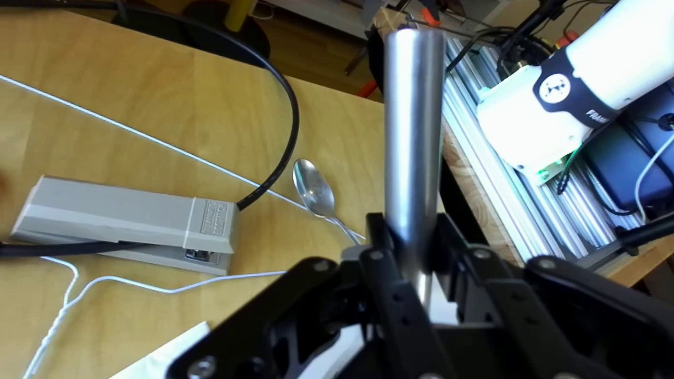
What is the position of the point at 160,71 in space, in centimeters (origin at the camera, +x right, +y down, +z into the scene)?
(-17.1, -11.5, 36.8)

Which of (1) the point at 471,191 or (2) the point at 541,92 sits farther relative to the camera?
(1) the point at 471,191

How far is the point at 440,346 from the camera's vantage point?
0.08m

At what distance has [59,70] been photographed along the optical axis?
31.6 centimetres

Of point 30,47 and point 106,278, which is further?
point 30,47

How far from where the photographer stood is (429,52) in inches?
4.92

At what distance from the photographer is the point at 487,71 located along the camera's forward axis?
27.81 inches

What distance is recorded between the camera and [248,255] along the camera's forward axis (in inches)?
13.05

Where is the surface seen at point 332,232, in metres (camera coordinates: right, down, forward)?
(-0.007, 0.041, 0.391)

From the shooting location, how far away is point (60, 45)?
0.33 m

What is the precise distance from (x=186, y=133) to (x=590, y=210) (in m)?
0.65

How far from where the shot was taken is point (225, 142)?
0.37 meters

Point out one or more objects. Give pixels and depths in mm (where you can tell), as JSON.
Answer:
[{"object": "silver metal cylinder", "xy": [413, 132], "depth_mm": 135}, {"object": "spoon", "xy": [314, 188], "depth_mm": 380}, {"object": "grey stapler", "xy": [132, 221], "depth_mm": 245}, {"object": "black cable", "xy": [295, 119]}]

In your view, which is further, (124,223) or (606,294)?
(124,223)

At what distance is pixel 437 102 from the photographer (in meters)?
0.13

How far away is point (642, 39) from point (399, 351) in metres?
0.54

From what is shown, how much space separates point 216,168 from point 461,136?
38.8 cm

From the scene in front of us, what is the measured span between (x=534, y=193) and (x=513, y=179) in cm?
4.4
